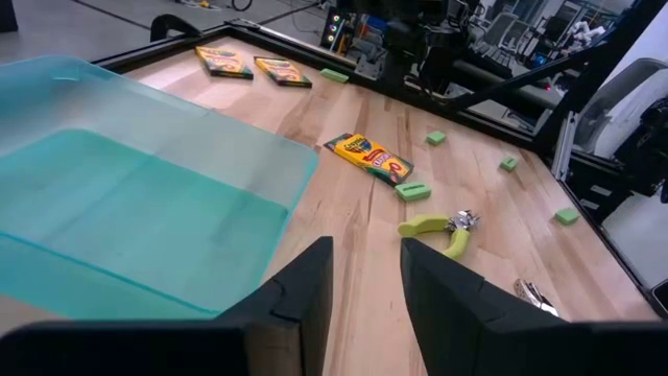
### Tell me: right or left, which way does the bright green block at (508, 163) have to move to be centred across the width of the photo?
left

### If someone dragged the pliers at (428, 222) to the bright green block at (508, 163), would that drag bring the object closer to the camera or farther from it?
farther

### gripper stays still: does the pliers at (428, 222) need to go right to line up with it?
no

